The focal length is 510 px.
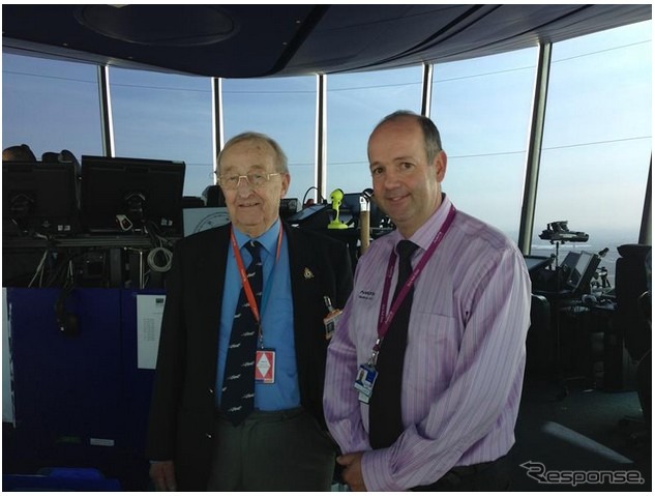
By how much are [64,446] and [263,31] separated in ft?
20.6

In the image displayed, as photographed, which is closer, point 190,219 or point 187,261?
point 187,261

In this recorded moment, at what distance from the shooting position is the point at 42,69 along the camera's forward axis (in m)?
7.85

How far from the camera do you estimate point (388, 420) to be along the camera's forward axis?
1.19 m

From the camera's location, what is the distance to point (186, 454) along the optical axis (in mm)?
1465

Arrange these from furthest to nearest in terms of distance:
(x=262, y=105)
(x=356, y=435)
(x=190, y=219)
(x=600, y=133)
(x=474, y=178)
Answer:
(x=262, y=105) → (x=474, y=178) → (x=600, y=133) → (x=190, y=219) → (x=356, y=435)

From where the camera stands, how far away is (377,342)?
1237mm

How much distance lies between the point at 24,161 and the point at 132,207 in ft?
1.85

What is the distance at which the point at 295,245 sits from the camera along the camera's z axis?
1.61 m

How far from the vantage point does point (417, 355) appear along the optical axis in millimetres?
1157

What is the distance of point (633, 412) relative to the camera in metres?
3.85

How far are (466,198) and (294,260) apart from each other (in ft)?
18.6

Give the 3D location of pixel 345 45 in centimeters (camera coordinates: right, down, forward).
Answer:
(27, -310, 779)

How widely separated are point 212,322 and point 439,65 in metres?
7.30

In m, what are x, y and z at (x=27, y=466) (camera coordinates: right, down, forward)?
(-1.44, 1.05, 2.45)

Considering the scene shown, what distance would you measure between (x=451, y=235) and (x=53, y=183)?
2070 mm

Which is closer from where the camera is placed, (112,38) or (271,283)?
(271,283)

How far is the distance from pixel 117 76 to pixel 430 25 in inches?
198

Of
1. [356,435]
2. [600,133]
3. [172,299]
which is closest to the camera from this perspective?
[356,435]

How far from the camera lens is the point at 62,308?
2.32 m

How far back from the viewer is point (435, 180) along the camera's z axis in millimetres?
1260

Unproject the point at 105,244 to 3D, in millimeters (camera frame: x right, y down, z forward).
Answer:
(-1083, -15, 2479)
